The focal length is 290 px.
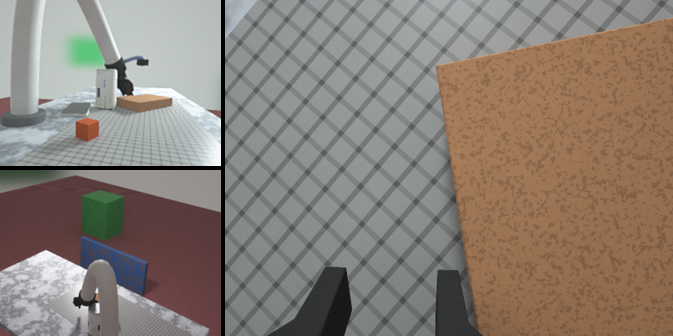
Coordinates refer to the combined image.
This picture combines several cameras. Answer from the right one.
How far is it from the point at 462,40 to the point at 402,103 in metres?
0.042

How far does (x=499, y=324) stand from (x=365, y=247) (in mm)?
71

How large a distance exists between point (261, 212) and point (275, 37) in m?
0.092

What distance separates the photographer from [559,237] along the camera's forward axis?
0.102 m

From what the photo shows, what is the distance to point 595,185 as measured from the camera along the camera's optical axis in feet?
0.337

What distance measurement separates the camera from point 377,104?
0.144 meters

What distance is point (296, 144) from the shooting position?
146 millimetres

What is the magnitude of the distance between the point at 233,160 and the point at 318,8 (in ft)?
0.298

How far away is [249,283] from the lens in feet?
0.463

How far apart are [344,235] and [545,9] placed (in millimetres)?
144

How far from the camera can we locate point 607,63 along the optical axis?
0.107 meters

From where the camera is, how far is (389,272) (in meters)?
0.135

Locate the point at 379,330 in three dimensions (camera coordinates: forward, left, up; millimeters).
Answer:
(133, 33, -76)

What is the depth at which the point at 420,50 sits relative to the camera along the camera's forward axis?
0.145 m

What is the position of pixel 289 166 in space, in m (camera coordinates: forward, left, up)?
(0.145, 0.081, 0.001)

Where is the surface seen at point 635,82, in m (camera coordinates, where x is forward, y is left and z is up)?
(0.105, -0.065, 0.030)

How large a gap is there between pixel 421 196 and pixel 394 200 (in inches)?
0.51

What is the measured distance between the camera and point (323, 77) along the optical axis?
0.148 meters
